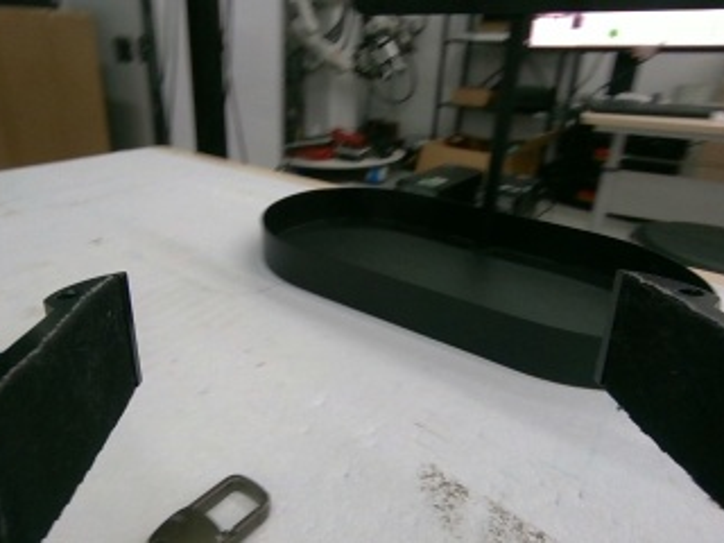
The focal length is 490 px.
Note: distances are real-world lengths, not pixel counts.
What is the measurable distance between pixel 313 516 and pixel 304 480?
0.016 metres

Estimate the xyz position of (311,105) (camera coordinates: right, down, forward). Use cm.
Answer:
(-34.0, -108.9, 319.9)

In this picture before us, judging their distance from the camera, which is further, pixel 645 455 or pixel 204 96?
pixel 204 96

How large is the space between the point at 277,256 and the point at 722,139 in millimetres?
1392

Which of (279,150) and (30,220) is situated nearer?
(30,220)

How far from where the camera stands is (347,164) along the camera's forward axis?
301.5 cm

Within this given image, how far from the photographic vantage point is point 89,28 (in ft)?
5.664

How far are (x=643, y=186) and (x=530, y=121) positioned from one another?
4.398 feet

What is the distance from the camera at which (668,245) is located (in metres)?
0.998

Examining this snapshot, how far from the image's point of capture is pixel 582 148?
2185 millimetres

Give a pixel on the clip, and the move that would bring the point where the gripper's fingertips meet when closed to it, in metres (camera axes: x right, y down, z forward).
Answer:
[211,516], offset (-0.050, 0.079, 0.053)

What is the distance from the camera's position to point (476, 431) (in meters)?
0.219

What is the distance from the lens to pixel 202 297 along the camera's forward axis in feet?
1.013

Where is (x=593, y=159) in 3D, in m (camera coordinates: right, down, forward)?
(0.971, -0.474, 2.176)

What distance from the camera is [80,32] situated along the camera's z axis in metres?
1.702

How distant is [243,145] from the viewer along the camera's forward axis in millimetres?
2492

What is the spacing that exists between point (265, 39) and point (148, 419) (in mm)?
2522
